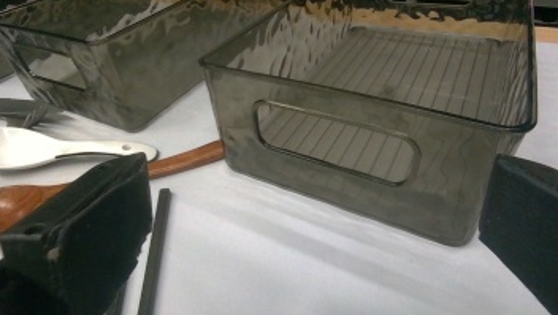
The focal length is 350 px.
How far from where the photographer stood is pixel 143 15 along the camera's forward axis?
1.368 ft

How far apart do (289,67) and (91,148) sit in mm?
158

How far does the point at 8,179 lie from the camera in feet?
0.79

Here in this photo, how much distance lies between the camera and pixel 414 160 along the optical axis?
0.15m

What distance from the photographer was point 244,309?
6.25 inches

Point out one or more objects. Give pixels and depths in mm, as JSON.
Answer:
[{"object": "black chopsticks", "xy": [149, 268], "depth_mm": 179}]

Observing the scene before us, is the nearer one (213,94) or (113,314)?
(113,314)

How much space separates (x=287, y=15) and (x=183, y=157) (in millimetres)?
129

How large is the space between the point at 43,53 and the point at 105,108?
0.244 ft

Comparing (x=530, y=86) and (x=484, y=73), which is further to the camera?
(x=484, y=73)

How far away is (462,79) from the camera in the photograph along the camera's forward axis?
28.6cm

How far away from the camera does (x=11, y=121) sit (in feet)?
0.96

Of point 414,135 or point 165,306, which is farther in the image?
point 165,306

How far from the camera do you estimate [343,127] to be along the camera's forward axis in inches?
9.76

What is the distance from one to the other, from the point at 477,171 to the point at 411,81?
0.17 m

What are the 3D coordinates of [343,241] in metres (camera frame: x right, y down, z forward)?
(0.034, 0.044, 0.181)

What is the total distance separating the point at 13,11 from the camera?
0.30 meters

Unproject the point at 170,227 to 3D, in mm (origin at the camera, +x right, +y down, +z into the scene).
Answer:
(-62, 40, 199)
